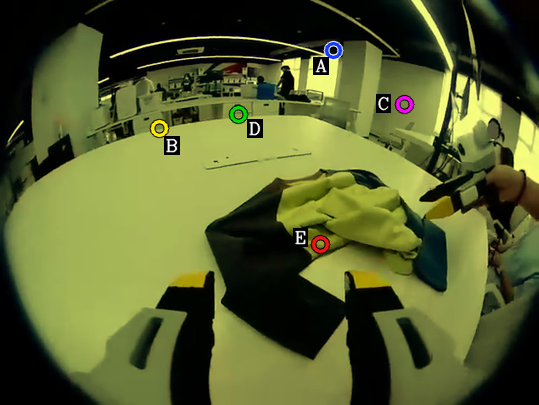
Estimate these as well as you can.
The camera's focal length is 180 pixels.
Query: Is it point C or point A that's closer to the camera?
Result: point C
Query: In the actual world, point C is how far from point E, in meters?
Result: 5.13m
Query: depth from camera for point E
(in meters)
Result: 0.20m
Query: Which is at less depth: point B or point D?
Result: point B
